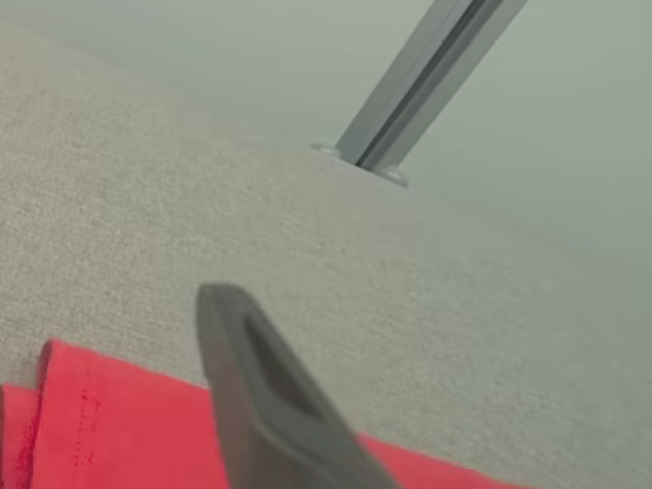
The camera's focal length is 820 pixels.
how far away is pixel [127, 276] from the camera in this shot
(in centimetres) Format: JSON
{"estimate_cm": 30.8}
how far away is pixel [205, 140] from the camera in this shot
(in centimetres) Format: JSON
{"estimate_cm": 43.9}
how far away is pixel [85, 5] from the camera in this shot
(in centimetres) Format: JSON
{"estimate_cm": 70.6}
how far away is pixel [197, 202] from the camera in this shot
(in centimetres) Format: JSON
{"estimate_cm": 37.4}
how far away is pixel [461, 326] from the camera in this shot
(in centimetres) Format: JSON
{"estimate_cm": 40.7}
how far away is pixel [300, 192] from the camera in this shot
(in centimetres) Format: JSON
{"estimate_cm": 44.0}
